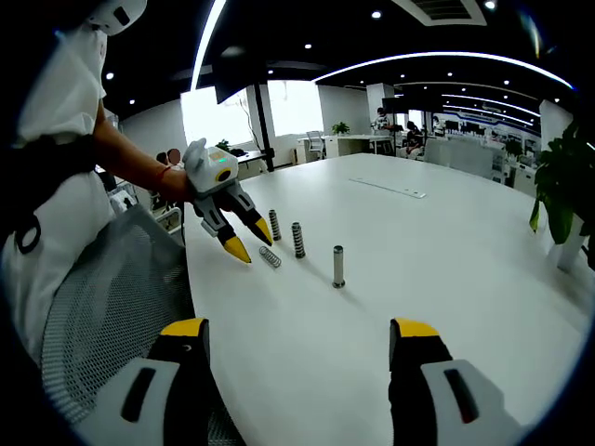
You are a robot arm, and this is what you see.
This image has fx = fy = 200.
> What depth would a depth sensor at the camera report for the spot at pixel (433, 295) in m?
0.200
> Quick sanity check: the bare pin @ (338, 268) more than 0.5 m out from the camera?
No.
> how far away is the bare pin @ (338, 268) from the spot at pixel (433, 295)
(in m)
0.134
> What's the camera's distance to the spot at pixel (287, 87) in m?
4.356
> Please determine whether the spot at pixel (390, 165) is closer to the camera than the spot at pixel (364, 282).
No.
